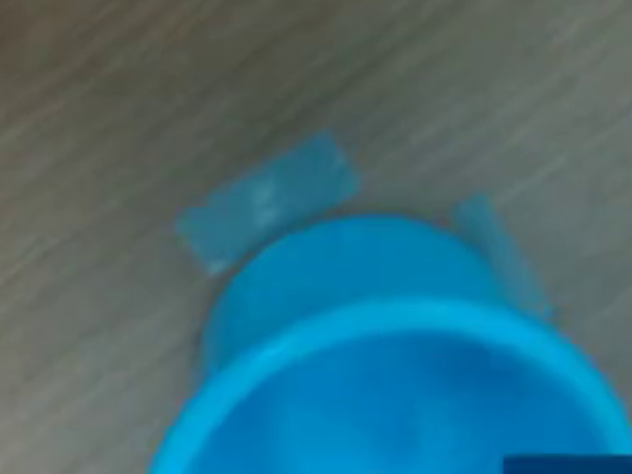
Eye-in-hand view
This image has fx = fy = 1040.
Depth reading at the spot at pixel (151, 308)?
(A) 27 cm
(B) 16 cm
(A)
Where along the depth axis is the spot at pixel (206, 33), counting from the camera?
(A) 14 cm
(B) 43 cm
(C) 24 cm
(C)
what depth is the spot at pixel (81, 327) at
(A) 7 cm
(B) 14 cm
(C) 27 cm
(C)
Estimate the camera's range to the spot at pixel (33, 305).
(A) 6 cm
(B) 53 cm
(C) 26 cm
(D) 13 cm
(C)
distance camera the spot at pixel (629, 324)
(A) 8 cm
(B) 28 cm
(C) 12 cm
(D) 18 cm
(B)
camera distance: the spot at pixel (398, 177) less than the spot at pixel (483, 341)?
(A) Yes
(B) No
(B)
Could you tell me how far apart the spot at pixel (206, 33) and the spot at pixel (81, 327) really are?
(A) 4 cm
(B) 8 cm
(B)
